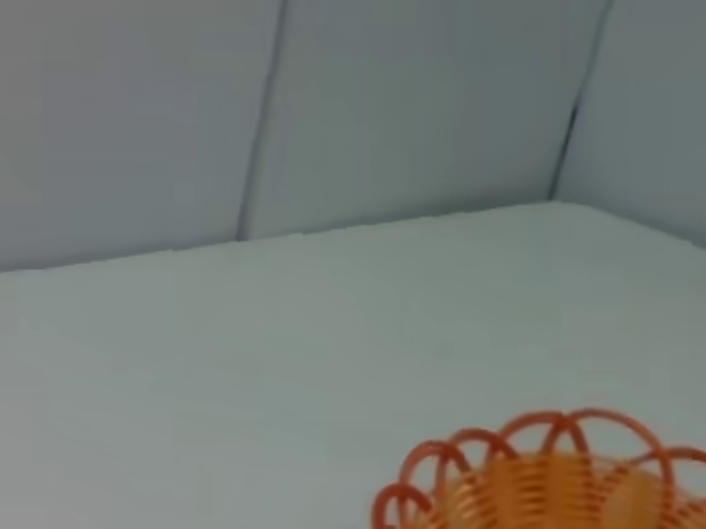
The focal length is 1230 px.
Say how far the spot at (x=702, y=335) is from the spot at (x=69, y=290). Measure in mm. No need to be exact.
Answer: 379 millimeters
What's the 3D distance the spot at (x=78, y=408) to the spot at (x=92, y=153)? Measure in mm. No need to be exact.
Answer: 167 millimeters
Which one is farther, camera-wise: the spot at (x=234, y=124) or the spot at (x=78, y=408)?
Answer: The spot at (x=234, y=124)
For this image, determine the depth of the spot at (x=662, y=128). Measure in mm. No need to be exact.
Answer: 951 millimeters
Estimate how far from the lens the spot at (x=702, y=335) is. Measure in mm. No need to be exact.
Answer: 735 millimeters
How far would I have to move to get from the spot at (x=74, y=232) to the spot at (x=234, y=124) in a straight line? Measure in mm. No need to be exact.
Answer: 113 millimeters
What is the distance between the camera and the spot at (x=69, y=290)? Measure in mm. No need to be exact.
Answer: 555 millimeters
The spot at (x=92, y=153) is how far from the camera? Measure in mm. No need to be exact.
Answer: 575 millimeters
